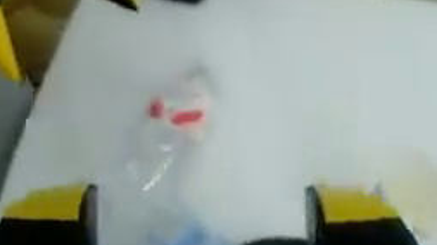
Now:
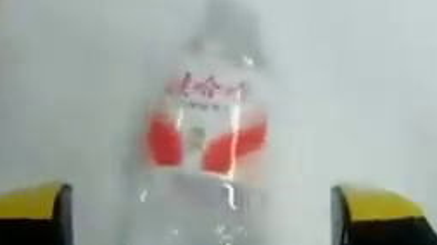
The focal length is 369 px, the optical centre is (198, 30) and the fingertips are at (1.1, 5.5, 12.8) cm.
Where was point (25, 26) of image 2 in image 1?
[73, 75]
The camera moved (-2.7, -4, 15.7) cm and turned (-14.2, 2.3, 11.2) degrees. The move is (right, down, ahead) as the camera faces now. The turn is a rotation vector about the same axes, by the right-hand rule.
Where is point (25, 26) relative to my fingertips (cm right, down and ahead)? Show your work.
In image 1: (73, 75)
Lens distortion: too large to triangulate
Depth by eye ~ 23.7 cm
Right of the camera ~ -12.1 cm
Down from the camera ~ -0.3 cm
From the fingertips = (right, down, depth) - fingertips = (-12.1, -0.3, 23.7) - (1.1, 5.5, 12.8) = (-13.2, -5.8, 10.9) cm
Would the fingertips close on that exact spot? no
